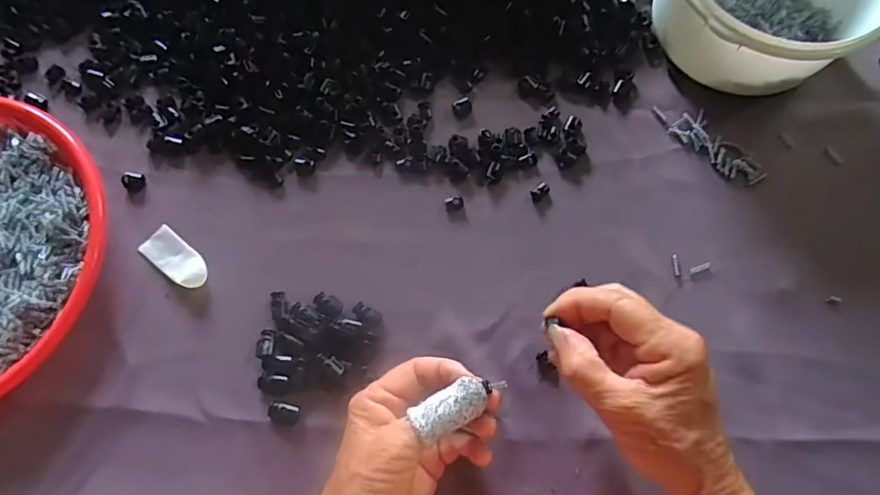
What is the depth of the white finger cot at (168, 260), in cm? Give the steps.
Edges: (150, 236), (204, 284)
True size ≈ 5.4 cm
Size in the image = √((204 − 150)² + (284 − 236)²) = 72 px
Focal length ≈ 520 px
Distance = focal length × true size ÷ size in the image = 520 × 5.4 ÷ 72 = 39.0 cm
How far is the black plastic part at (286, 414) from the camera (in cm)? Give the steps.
Edges: (267, 413), (300, 413)
True size ≈ 2.3 cm
Size in the image = 300 − 267 = 33 px
Distance = focal length × true size ÷ size in the image = 520 × 2.3 ÷ 33 = 36.2 cm
